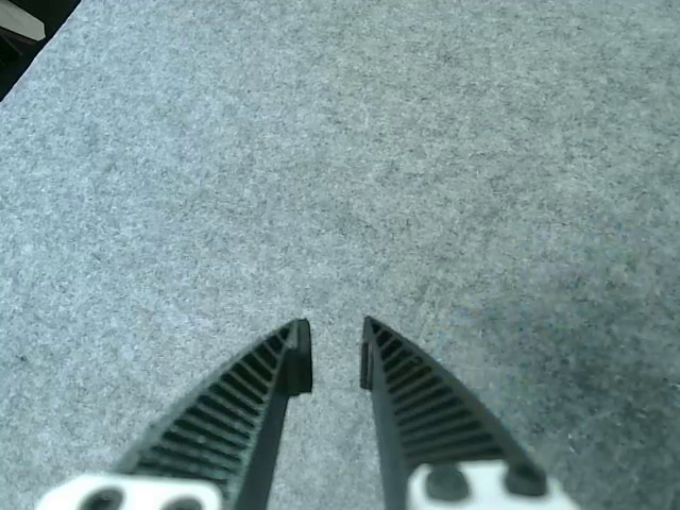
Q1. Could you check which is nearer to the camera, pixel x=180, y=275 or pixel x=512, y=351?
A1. pixel x=512, y=351

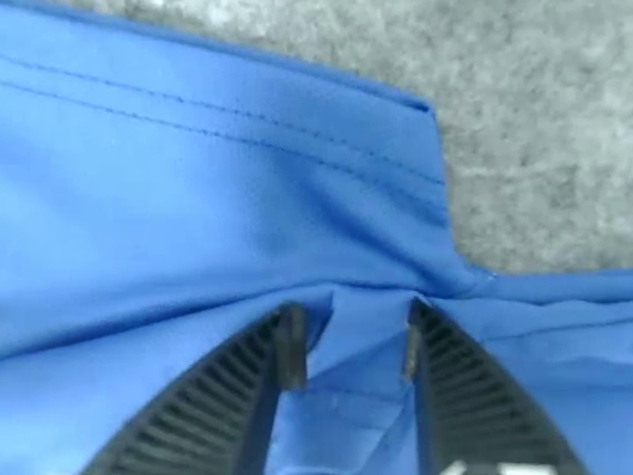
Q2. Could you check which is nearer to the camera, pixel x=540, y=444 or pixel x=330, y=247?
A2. pixel x=540, y=444

